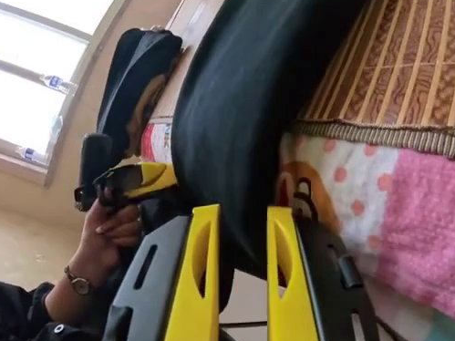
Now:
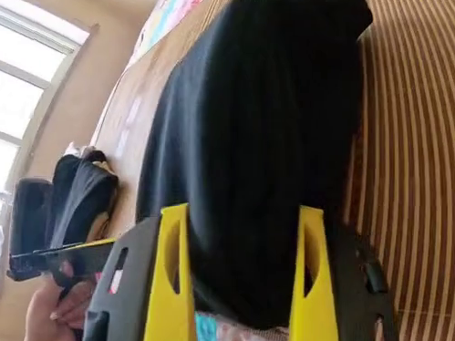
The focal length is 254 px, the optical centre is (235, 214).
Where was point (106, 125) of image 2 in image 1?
[180, 14]
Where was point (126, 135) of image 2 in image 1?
[200, 10]
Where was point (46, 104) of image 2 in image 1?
[121, 3]
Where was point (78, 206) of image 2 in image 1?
[136, 63]
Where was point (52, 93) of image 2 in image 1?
out of view
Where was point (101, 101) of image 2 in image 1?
[178, 4]
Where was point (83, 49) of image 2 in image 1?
out of view
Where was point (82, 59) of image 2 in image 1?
out of view
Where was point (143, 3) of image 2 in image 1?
out of view
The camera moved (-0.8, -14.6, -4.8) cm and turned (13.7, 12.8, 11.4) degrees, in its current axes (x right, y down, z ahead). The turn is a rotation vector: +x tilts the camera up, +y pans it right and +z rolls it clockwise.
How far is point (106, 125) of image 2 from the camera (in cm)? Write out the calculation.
In image 1: (180, 14)
Lens distortion: too large to triangulate
Estimated depth ≈ 95.5 cm
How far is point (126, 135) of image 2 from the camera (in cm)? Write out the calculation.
In image 1: (200, 10)
Lens distortion: too large to triangulate
Estimated depth ≈ 68.3 cm
